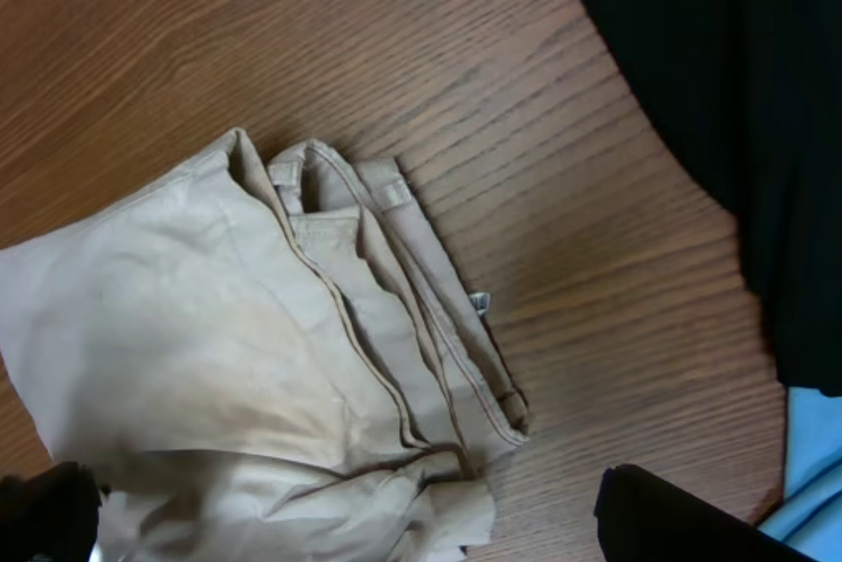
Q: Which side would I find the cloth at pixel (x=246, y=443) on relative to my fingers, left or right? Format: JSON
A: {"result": "left"}
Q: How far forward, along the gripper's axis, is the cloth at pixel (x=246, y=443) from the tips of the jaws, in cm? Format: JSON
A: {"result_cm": 16.6}
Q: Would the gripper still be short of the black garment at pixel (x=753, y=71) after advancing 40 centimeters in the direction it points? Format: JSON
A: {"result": false}
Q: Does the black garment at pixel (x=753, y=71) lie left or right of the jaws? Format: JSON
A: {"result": "right"}
